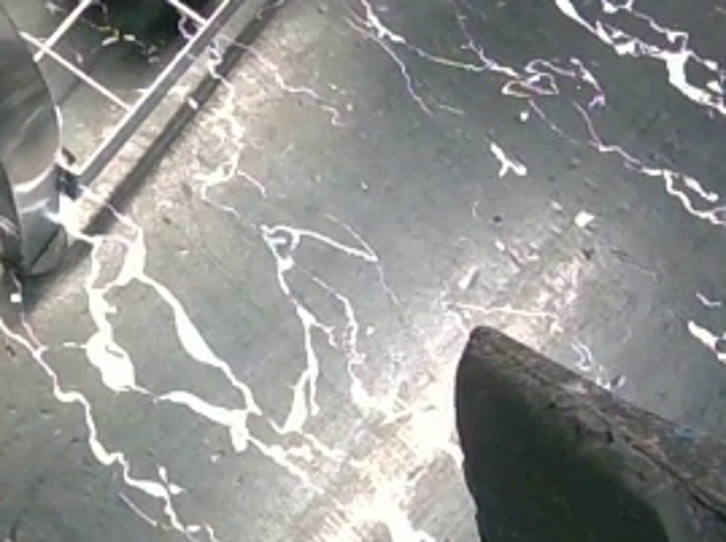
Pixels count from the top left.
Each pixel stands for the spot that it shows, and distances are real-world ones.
The spot at x=322, y=381 and the spot at x=160, y=373 sit about 55 mm from each other.
In camera coordinates, the spot at x=449, y=494 has a depth of 370 mm.
The spot at x=392, y=203 lies at a distance from the spot at x=449, y=494 of about 101 mm.
